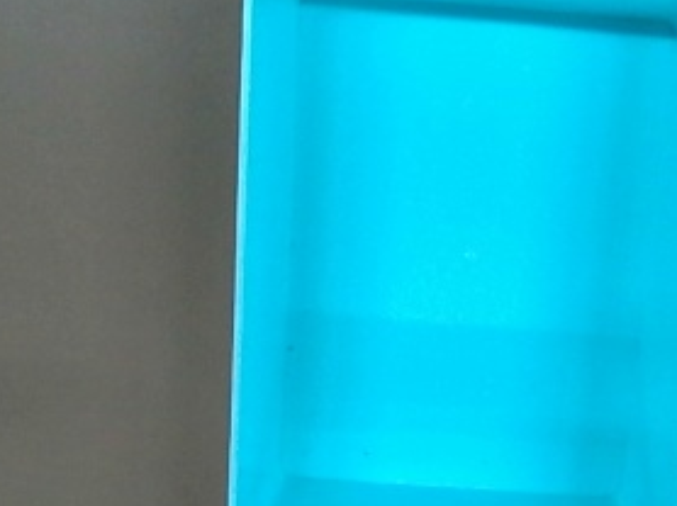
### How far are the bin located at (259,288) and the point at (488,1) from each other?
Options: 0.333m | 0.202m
0.202m

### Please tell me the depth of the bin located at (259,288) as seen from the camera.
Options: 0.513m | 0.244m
0.513m

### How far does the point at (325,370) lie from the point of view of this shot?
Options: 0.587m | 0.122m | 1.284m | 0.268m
0.587m

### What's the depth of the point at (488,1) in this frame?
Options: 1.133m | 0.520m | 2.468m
0.520m

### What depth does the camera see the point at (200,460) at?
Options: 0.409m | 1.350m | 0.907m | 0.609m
0.609m

